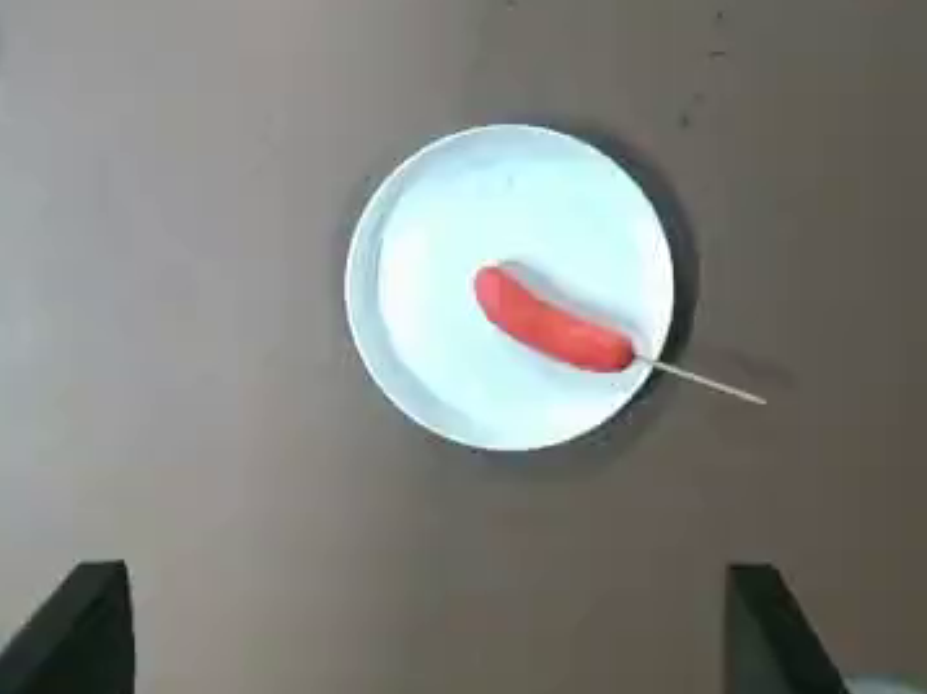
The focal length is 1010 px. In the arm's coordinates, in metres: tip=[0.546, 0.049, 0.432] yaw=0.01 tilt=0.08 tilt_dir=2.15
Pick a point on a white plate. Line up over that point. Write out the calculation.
White plate: pixel (534, 198)
Going straight down, the gripper lands at: (510, 285)
Error right in the image ≈ 0.013 m
Error up in the image ≈ 0.048 m
Image right, in the arm's axes = (cos(yaw), sin(yaw)) = (cos(0.01), sin(0.01)) = (1.000, 0.010)
Image up, in the arm's axes = (-sin(yaw), cos(yaw)) = (-0.010, 1.000)
Move = error right × image right + error up × image up = 0.013 × (1.000, 0.010) + 0.048 × (-0.010, 1.000) = (0.013, 0.048) m
New position = tip + move = (0.546, 0.049) + (0.013, 0.048) = (0.559, 0.097) m
Distance to move = √(0.013² + 0.048²) = 0.050 m
Already lined up (within 0.02 m)? 0.050 ≥ 0.02, so no
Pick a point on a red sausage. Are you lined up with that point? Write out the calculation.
Red sausage: pixel (529, 319)
Going straight down, the gripper lands at: (510, 285)
Error right in the image ≈ 0.011 m
Error up in the image ≈ -0.018 m
Image right, in the arm's axes = (cos(yaw), sin(yaw)) = (cos(0.01), sin(0.01)) = (1.000, 0.010)
Image up, in the arm's axes = (-sin(yaw), cos(yaw)) = (-0.010, 1.000)
Move = error right × image right + error up × image up = 0.011 × (1.000, 0.010) + (-0.018) × (-0.010, 1.000) = (0.011, -0.018) m
New position = tip + move = (0.546, 0.049) + (0.011, -0.018) = (0.557, 0.031) m
Distance to move = √(0.011² + (-0.018)²) = 0.021 m
Lined up (within 0.02 m)? 0.021 ≥ 0.02, so no
